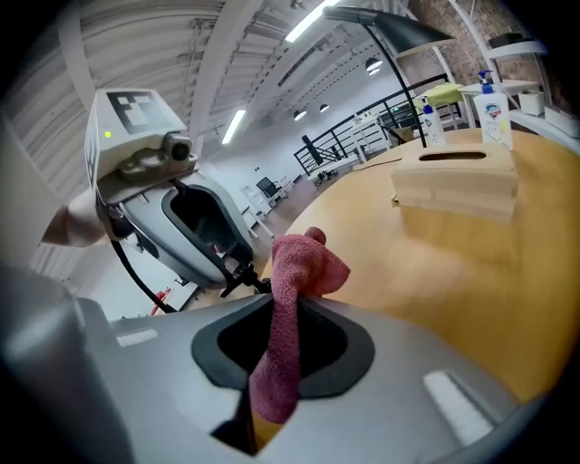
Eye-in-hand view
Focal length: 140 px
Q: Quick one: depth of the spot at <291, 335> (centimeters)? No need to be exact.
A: 8 cm
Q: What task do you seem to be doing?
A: I seem to be handling a cloth, perhaps to wipe the wooden table.
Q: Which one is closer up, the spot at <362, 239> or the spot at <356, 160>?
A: the spot at <362, 239>
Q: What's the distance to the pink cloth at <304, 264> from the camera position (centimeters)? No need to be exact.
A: 11 cm
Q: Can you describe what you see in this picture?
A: A reddish-pink cloth is at the gripper beside a round wooden table with a tissue box, pump bottles and a black lamp, while another gripper device is visible on the left in a large white-ceilinged room.
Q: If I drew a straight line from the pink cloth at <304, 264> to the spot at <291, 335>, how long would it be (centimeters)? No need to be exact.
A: 5 cm
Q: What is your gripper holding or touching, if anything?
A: A reddish-pink cloth.
